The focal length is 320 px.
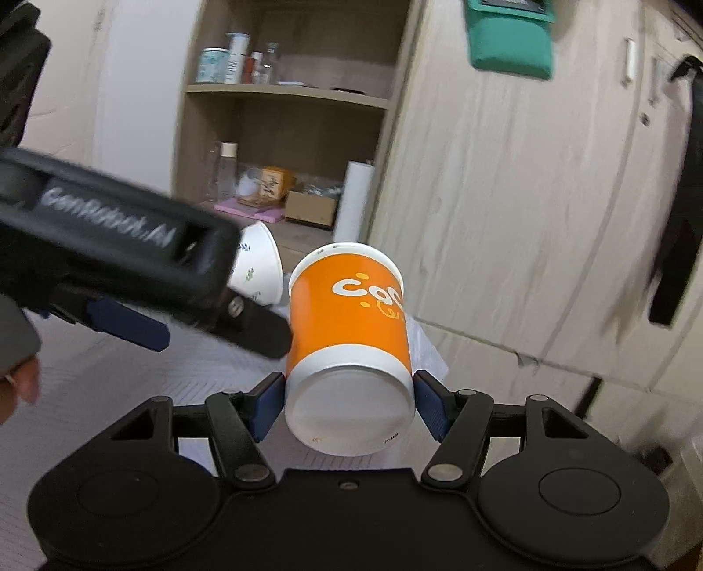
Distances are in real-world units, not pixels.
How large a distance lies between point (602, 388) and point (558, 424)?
724mm

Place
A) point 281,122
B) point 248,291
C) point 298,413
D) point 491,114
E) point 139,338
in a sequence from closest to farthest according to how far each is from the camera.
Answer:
point 298,413 → point 139,338 → point 248,291 → point 491,114 → point 281,122

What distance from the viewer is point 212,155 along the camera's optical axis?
0.749m

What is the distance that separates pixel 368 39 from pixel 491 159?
536 millimetres

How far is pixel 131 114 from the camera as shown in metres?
0.955

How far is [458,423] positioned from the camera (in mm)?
77

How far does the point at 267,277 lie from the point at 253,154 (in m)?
0.764

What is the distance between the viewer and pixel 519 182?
439 millimetres

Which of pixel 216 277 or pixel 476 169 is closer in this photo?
pixel 216 277

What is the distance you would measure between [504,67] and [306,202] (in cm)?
51.5

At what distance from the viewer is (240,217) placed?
0.722 metres

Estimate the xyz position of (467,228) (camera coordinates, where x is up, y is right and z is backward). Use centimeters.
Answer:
(12.3, 19.5, -49.7)

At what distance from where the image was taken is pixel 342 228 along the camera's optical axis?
686 mm

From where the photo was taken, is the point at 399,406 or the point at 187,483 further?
the point at 399,406

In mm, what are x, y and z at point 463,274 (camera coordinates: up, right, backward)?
(51, 199, -533)

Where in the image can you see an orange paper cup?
(352, 316)

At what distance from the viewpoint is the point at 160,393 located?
18.3cm

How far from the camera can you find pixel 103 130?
39.60 inches
